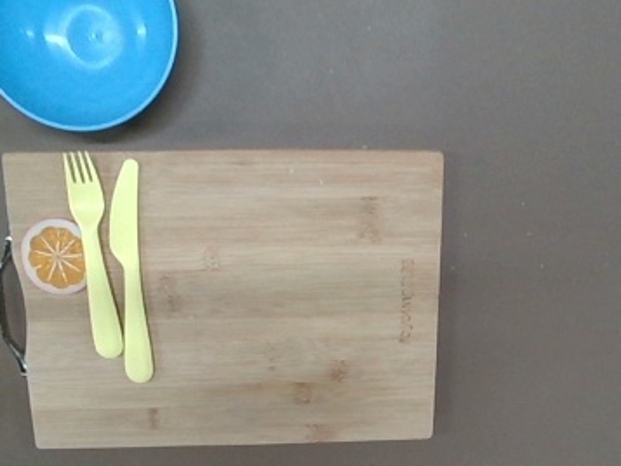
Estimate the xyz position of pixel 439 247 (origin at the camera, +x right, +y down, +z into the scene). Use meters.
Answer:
(0.101, 0.012, 0.527)

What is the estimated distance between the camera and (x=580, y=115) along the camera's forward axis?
534 millimetres

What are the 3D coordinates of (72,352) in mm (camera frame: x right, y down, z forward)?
(-187, 94, 525)

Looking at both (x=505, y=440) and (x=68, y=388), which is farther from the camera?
(x=505, y=440)

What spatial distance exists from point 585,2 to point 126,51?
0.34 m

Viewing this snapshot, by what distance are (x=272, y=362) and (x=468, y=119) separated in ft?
0.80

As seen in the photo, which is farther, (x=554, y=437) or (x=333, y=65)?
(x=554, y=437)

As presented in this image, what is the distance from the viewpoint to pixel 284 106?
0.52m

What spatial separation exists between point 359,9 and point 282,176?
0.442 ft

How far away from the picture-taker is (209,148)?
52.5 centimetres

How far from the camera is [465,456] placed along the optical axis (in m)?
0.57

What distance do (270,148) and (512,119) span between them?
7.44 inches

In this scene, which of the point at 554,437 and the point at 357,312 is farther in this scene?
the point at 554,437

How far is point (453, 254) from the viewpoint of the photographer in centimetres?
54.4

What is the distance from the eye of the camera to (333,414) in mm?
542

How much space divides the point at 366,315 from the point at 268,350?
3.24 inches

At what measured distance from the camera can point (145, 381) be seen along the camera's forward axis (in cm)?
52.7

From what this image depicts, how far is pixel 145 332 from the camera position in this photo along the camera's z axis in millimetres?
522

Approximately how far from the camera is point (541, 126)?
1.753 ft

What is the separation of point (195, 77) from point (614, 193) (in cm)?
34.2

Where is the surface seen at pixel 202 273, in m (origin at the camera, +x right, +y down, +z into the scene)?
(-0.083, 0.032, 0.522)
